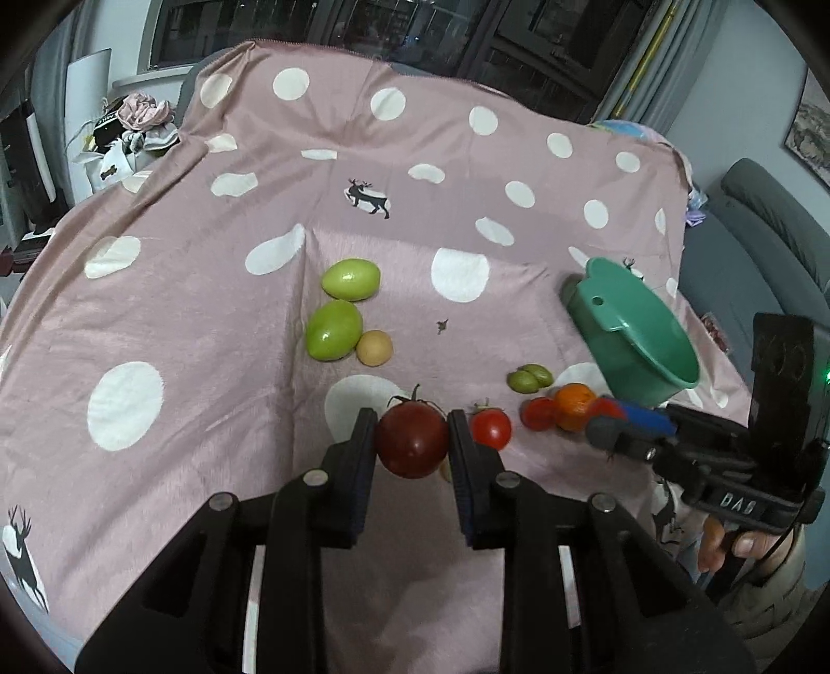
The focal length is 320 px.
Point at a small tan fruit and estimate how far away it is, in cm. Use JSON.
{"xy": [374, 347], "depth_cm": 22.8}
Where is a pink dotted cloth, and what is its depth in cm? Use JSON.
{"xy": [207, 322], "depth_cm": 20.9}
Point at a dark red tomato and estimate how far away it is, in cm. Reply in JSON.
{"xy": [412, 440], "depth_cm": 10.4}
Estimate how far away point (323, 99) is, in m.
0.441
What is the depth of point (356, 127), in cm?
48.8
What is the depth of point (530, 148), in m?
0.577
